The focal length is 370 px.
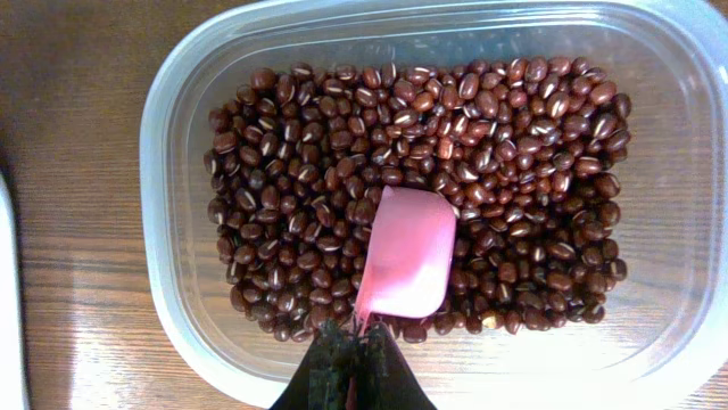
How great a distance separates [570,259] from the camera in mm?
125

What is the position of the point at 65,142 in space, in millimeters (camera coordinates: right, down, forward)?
(-157, -33, 194)

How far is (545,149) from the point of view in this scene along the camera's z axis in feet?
0.406

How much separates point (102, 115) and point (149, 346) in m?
0.124

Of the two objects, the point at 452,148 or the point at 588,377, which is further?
the point at 588,377

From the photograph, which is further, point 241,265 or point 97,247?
point 97,247

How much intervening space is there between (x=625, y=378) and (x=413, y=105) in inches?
3.91

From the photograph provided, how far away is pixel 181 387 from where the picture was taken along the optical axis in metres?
0.193

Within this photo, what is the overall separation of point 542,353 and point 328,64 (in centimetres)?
15.4

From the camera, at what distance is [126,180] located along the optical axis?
0.624 feet

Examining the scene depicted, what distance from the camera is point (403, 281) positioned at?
10.3 centimetres

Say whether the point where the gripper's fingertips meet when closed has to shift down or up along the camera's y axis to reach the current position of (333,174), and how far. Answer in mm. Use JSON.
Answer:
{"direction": "up", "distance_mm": 45}

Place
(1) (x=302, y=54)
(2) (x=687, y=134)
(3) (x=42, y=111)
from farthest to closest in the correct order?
(3) (x=42, y=111)
(2) (x=687, y=134)
(1) (x=302, y=54)

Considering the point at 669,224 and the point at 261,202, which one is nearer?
the point at 261,202

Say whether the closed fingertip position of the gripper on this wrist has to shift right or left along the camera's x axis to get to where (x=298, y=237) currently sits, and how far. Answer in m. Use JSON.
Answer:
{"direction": "left", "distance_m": 0.021}

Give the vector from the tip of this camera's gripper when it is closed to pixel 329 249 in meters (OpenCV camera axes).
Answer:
(-0.010, -0.020, 0.030)

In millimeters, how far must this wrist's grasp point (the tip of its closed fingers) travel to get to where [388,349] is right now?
21

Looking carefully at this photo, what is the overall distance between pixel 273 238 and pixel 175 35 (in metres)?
0.127

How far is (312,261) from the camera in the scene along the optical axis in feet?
0.409

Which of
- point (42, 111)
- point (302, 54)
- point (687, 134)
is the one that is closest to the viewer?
point (302, 54)

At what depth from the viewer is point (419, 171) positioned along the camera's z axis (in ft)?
0.414

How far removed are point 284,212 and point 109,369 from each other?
159 millimetres

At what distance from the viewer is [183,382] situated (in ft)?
0.632

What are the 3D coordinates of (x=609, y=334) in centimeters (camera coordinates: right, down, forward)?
(11.0, 5.7, 16.2)

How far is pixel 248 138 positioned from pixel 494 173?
0.083 m

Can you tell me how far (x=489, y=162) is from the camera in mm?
124

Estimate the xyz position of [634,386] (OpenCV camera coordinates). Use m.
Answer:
(0.071, 0.047, 0.095)
